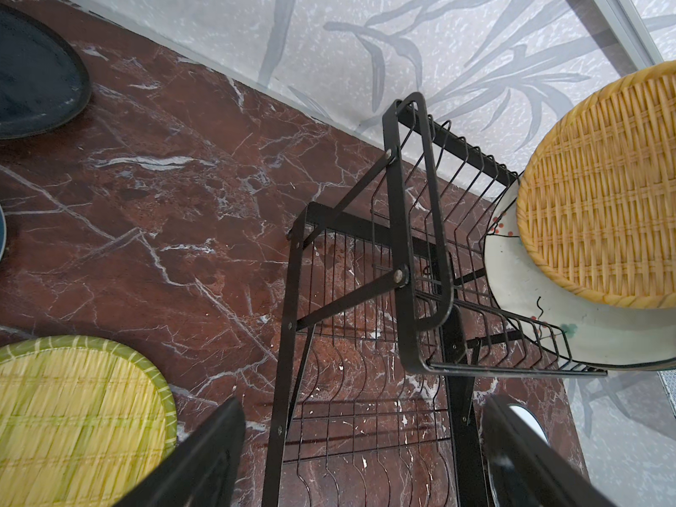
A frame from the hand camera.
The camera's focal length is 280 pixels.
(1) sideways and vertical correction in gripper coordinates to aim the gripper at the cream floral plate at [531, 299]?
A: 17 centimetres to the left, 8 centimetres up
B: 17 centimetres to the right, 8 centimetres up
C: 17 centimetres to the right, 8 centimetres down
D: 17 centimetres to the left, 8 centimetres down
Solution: C: 17 centimetres to the right, 8 centimetres down
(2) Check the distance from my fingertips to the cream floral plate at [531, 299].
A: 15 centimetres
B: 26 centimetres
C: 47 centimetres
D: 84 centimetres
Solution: B: 26 centimetres
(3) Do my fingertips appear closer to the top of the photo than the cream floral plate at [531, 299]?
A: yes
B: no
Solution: B: no
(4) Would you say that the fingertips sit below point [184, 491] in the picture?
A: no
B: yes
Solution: A: no
